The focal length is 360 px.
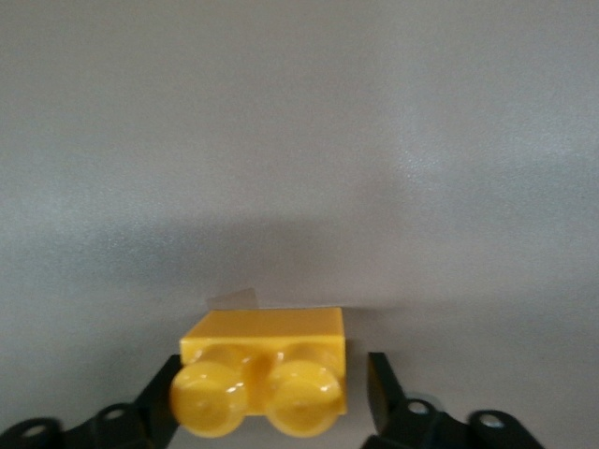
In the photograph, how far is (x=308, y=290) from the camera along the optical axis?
169mm

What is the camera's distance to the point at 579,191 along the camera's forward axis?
0.533 feet

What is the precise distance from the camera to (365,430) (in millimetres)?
172

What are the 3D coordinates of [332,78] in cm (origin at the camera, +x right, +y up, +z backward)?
(1.4, 6.8, -16.4)

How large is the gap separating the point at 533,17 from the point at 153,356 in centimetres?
23.3

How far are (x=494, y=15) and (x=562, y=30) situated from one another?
30 mm

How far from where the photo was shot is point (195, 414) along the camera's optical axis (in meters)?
0.122

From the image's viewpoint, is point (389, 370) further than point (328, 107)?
No

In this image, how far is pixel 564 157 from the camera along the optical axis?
162 mm

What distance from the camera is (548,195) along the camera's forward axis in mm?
163

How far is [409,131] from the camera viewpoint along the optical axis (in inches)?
6.45

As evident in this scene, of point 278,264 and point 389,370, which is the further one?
point 278,264

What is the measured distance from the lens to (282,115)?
165 mm

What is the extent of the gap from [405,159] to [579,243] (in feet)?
0.289

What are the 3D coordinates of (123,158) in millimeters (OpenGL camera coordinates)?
(-84, 33, -169)

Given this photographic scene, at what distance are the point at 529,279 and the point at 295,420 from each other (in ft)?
0.403

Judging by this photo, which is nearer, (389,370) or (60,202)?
(389,370)

